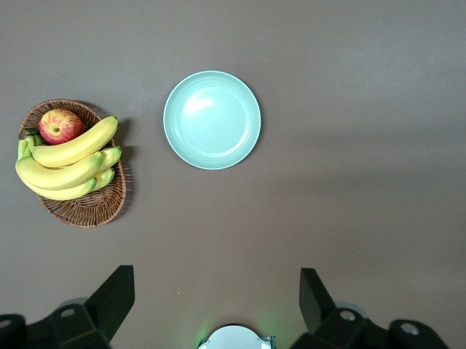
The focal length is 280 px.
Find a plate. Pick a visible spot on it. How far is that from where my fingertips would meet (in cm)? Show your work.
Where the fingertips would meet: at (217, 284), depth ~ 16.4 cm
Plate: at (212, 112), depth ~ 58.9 cm
Ahead = object depth - fingertip depth = 58.9 - 16.4 = 42.5 cm
Right of the fingertips ~ -3.6 cm
Down from the fingertips ~ -19.9 cm
Total distance = sqrt(ahead**2 + right**2 + down**2) = sqrt(42.5**2 + (-3.6)**2 + (-19.9)**2) = 47.1 cm
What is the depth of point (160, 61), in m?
0.569
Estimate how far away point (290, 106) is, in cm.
58.6
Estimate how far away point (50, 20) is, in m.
0.554
